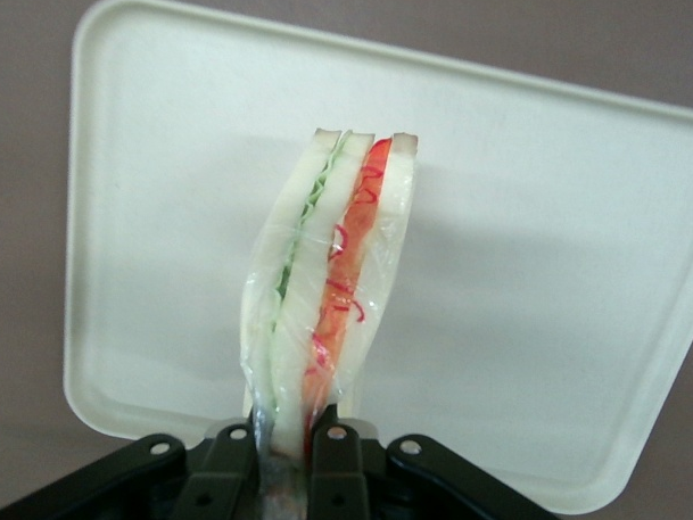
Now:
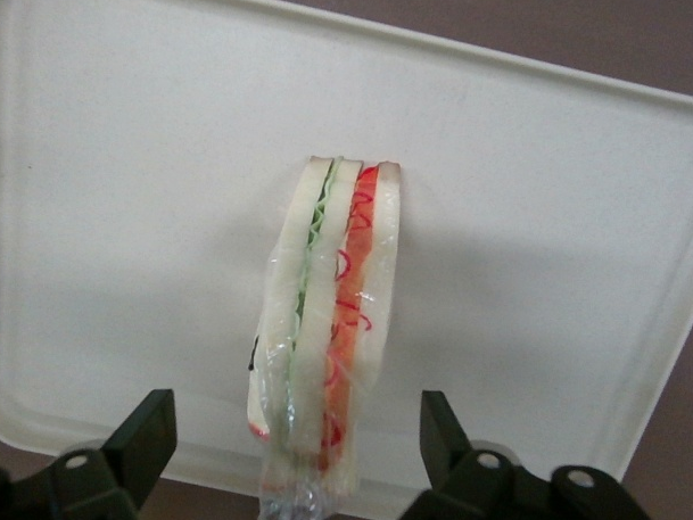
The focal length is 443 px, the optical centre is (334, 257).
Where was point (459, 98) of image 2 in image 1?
[499, 117]
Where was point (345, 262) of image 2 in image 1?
moved
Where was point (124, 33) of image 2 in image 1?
[204, 67]
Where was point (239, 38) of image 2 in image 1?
[306, 69]
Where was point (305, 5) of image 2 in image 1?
[364, 39]
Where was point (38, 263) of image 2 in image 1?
[123, 270]
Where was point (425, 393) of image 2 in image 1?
on the gripper
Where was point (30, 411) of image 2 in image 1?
[114, 401]
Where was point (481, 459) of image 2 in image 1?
on the gripper
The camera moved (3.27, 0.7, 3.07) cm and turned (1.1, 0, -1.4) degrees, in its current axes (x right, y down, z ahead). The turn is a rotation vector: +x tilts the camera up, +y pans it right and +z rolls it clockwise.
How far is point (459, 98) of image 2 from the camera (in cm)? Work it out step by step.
In image 1: (499, 117)
Lens distortion: small
With the camera's turn undone = (499, 117) rotated by (-1.1, 0, 1.4) degrees = (501, 130)
Parallax in x = 501 − 459 = 42 px
Pixels from centre = 501 − 334 = 167 px
Depth = (focal length × move right − pixels from centre × move ahead) ÷ parallax = (443 × 3.27 − 167 × 3.07) ÷ 42 = (1448.61 − 512.69) ÷ 42 = 935.92 ÷ 42 = 22.3 cm
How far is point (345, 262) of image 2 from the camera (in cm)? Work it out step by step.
In image 1: it moved, so can't triangulate
Depth by eye ≈ 17.0 cm
